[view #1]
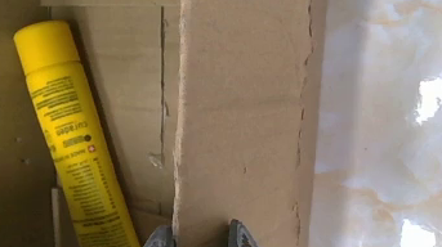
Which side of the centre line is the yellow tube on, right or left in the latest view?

left

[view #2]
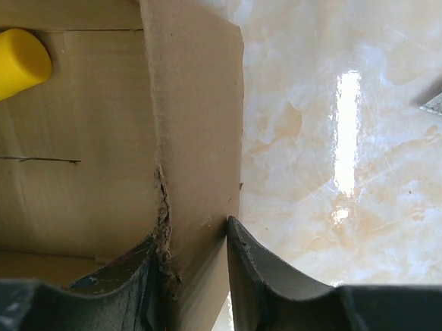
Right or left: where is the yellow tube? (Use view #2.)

left

